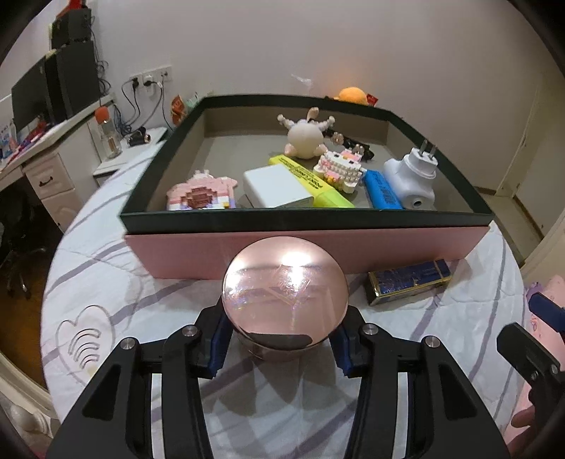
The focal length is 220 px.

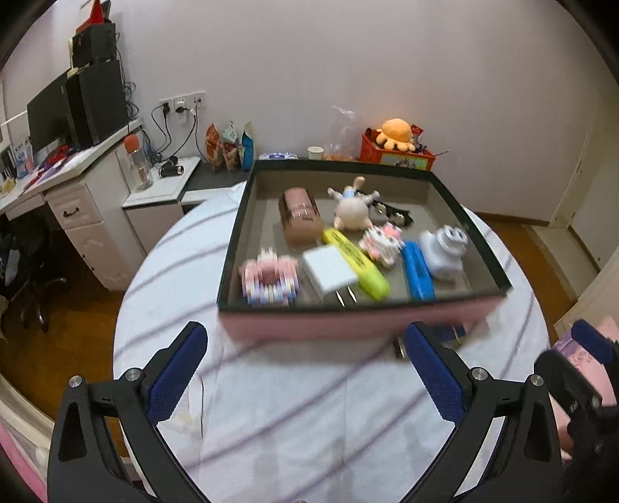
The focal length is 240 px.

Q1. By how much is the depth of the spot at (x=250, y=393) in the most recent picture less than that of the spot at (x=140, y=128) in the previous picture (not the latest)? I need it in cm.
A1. 74.4 cm.

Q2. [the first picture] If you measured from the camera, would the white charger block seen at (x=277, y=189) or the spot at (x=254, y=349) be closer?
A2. The spot at (x=254, y=349).

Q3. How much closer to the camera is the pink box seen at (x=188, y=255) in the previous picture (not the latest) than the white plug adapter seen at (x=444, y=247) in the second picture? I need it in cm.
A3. 11.0 cm.

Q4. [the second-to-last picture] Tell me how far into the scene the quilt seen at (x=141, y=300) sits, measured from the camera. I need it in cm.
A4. 12.1 cm.

